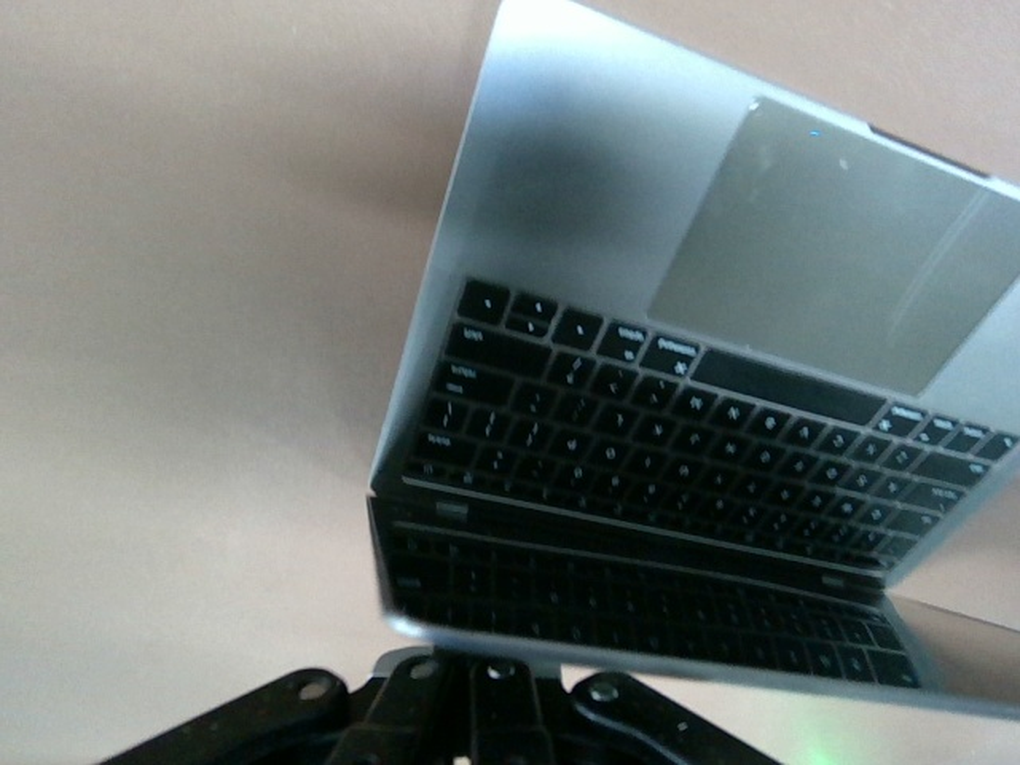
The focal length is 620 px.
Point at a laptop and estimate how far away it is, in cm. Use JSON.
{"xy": [703, 391], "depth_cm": 26.1}
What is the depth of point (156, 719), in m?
0.40
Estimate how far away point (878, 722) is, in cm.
45.8
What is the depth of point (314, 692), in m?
0.11
